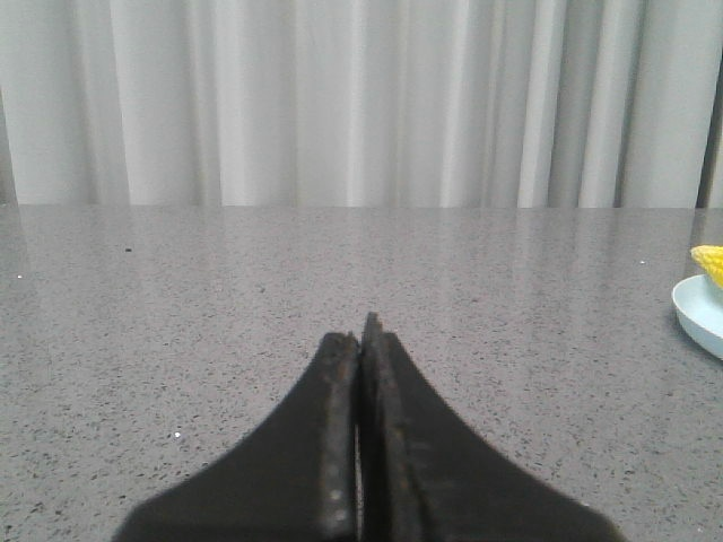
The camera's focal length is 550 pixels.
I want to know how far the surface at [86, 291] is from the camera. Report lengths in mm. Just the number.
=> 464
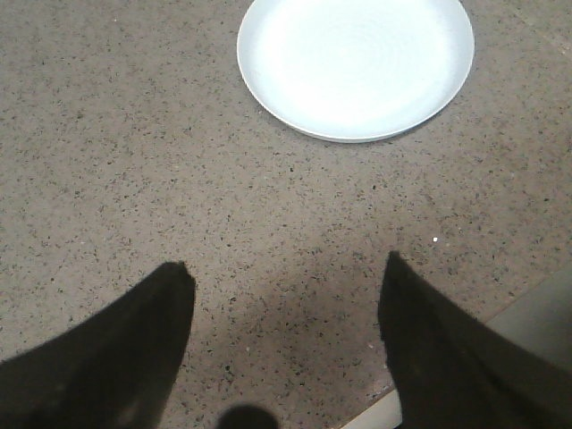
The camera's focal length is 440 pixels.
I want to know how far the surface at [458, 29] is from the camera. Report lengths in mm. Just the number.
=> 352
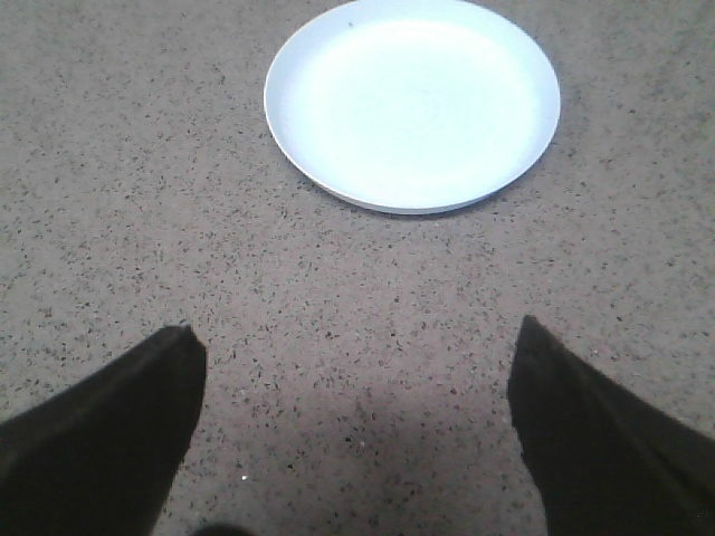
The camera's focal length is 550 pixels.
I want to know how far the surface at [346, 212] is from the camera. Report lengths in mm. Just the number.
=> 324
